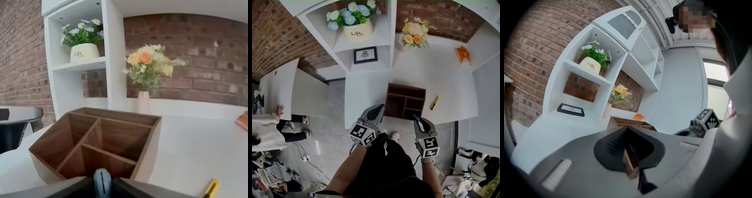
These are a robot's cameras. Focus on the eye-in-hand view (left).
Camera distance of the box located at (x=95, y=141)?
A: 92 mm
B: 183 mm
B: 183 mm
how far away is the box located at (x=95, y=141) from the point at (x=125, y=68)
A: 108 mm
B: 221 mm
C: 53 mm
D: 453 mm
D: 453 mm
How far does the camera sit from the point at (x=183, y=151)?
A: 45 mm
B: 82 mm
C: 275 mm
D: 151 mm
C: 275 mm
How far is the point at (x=183, y=151) from the point at (x=163, y=138)?
A: 11 mm
B: 22 mm
C: 84 mm
D: 43 mm
C: 84 mm
The point at (x=193, y=189) is how far from the camera?
A: 111 mm
B: 161 mm
B: 161 mm
How far does the camera sit from the point at (x=163, y=138)?
A: 351 mm
B: 161 mm
A: 351 mm
distance camera the point at (x=79, y=121)
A: 219 mm
B: 107 mm
C: 154 mm
A: 219 mm
What's nearer the camera in this picture, the point at (x=125, y=68) or the point at (x=77, y=187)?
A: the point at (x=125, y=68)
B: the point at (x=77, y=187)
B: the point at (x=77, y=187)
